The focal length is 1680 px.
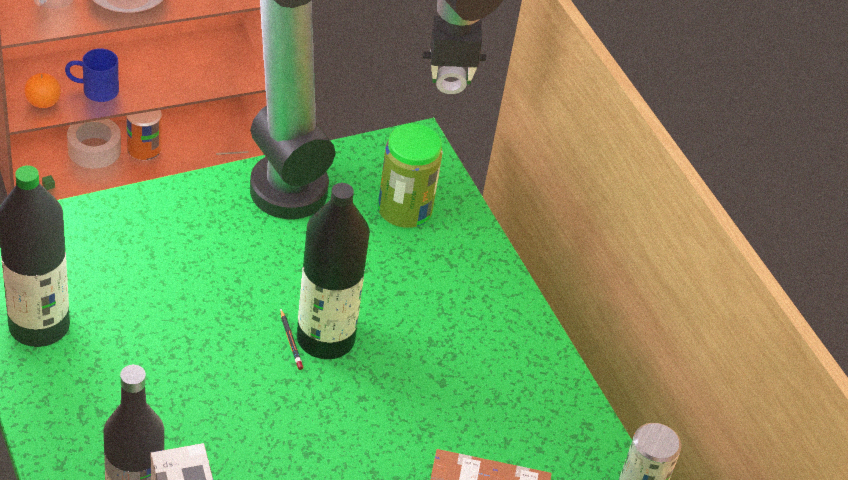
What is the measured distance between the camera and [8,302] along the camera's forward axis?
7.793ft

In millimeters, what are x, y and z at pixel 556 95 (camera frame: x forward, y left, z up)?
(2710, -214, 234)

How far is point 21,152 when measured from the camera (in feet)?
11.84

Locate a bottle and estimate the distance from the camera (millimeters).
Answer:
(332,276), 2332 millimeters

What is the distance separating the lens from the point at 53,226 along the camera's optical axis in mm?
2265

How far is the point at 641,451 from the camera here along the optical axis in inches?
89.30

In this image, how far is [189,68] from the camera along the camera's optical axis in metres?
3.52

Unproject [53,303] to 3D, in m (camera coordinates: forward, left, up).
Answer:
(2.367, 0.523, -0.090)

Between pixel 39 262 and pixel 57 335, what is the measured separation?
16.9 cm

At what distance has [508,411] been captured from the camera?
2.44 m

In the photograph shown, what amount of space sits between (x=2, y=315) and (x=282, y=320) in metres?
0.41

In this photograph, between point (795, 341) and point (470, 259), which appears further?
point (470, 259)

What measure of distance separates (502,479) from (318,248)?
1.359 ft

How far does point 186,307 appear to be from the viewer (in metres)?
2.50

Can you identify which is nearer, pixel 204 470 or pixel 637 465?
pixel 204 470

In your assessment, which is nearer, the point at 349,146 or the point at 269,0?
the point at 269,0

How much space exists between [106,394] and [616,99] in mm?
870

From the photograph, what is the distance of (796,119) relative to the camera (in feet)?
13.08
